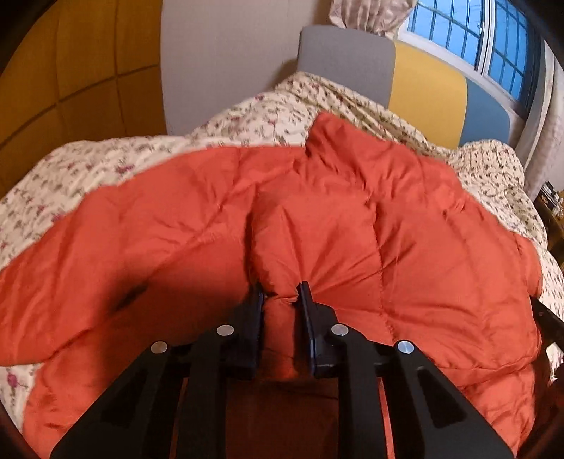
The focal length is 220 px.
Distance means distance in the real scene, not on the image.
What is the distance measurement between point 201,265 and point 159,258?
0.089 feet

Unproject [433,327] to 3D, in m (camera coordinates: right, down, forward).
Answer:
(0.093, 0.056, 0.101)

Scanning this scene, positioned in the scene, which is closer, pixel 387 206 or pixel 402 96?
pixel 387 206

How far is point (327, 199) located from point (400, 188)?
0.285 ft

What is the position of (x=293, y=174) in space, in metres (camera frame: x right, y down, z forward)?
(0.010, -0.054, 0.188)

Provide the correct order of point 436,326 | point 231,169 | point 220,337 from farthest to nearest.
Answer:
point 231,169 > point 436,326 > point 220,337

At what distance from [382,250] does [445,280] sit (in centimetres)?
5.6

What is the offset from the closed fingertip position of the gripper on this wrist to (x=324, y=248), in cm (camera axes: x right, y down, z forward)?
(2.7, -2.7, 0.3)

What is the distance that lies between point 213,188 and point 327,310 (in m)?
0.124

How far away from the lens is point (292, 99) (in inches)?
23.91

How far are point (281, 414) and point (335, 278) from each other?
3.13 inches

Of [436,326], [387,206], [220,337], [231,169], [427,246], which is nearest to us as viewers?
[220,337]

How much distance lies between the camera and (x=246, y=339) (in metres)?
0.071

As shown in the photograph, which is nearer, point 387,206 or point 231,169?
point 387,206

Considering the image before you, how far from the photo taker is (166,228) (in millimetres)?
127

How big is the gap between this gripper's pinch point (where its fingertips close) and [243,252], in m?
0.034

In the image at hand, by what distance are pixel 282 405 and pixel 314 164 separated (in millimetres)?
194

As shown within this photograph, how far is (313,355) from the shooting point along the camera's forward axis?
65 millimetres

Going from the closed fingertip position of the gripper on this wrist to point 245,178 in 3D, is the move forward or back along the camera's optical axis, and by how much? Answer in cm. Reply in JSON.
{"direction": "forward", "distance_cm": 4.6}

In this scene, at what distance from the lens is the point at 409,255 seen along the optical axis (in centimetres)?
13.4

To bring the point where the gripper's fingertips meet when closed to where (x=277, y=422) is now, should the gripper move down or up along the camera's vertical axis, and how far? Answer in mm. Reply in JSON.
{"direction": "down", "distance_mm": 47}

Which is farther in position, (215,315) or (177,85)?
(177,85)

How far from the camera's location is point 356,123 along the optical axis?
0.721 metres

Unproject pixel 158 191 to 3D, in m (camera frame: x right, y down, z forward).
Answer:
(-0.101, -0.036, 0.154)

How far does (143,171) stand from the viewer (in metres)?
0.176

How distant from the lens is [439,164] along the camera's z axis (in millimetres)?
233

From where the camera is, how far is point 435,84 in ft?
1.851
